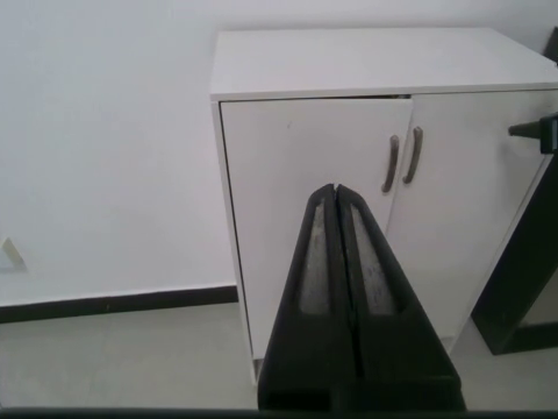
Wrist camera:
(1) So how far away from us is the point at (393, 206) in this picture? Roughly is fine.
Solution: 60 centimeters
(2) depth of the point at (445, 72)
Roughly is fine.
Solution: 51 centimeters
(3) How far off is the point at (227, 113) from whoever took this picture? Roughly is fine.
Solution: 47 centimeters
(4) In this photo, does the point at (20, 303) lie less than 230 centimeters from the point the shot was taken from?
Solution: Yes
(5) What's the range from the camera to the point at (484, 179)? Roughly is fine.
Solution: 59 centimeters
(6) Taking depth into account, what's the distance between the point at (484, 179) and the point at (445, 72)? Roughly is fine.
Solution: 19 centimeters
